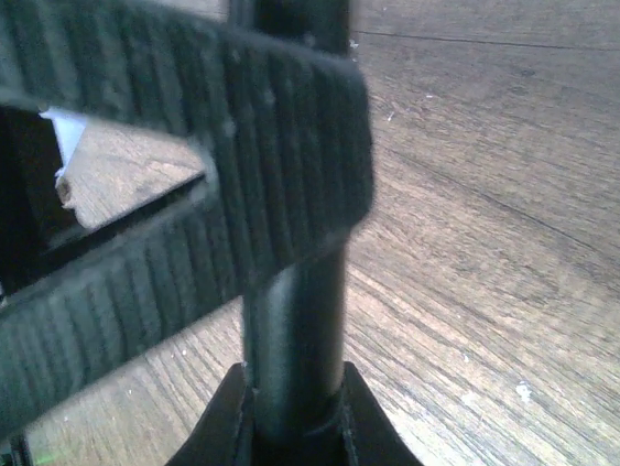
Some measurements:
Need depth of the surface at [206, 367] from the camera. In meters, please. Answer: Roughly 0.295 m.
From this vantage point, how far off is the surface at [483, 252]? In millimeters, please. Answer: Roughly 198 mm.
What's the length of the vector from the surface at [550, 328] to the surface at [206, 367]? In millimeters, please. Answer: Roughly 215 mm.
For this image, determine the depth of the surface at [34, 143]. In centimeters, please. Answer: Roughly 9.0 cm.
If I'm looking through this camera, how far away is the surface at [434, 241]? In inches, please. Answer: Roughly 8.4 in.
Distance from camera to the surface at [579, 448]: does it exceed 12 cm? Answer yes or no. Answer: Yes.
